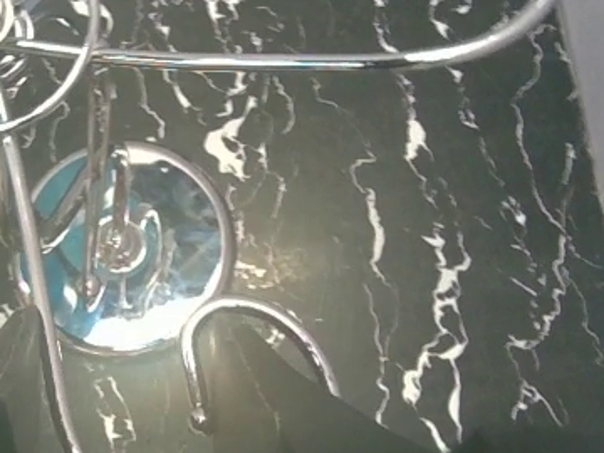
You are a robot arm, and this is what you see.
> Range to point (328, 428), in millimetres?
86
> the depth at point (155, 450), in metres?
0.456
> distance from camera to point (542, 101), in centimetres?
53.0
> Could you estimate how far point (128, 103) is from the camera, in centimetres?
48.9
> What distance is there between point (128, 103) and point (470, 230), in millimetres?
242
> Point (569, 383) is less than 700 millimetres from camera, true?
yes
